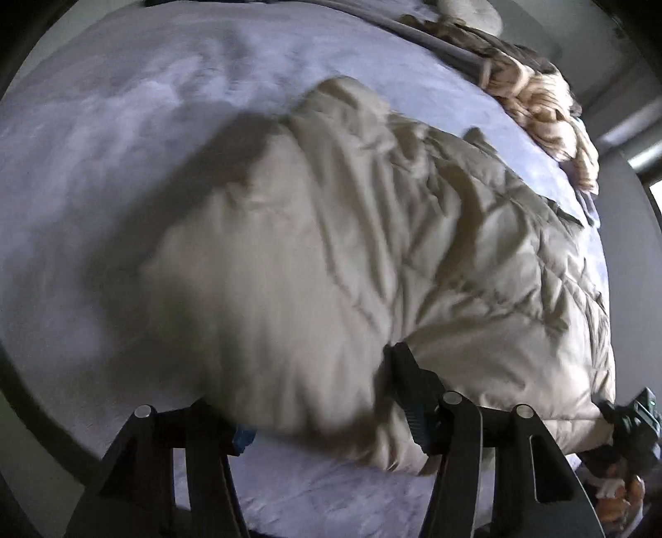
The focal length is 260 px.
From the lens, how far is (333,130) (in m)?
0.14

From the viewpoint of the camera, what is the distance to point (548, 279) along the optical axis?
0.482 ft

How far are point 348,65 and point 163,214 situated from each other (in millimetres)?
345

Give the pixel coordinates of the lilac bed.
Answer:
(104, 137)

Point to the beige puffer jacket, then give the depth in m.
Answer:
(372,257), 0.125 m

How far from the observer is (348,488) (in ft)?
0.39

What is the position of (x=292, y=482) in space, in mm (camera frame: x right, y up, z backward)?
(-23, -115, -113)

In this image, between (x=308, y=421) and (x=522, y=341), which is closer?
(x=308, y=421)

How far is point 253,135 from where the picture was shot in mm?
205

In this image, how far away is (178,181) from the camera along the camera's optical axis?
0.17 m

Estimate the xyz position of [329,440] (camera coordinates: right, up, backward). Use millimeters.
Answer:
(-1, -62, -87)

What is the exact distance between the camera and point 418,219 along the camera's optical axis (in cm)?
14.6

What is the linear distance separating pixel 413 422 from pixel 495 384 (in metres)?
0.07

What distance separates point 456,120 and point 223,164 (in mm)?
367

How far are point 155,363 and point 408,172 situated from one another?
0.20 m

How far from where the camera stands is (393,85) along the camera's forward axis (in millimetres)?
303

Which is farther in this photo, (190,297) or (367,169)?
(367,169)

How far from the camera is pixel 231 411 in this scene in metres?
0.07

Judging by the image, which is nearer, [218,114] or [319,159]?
[319,159]
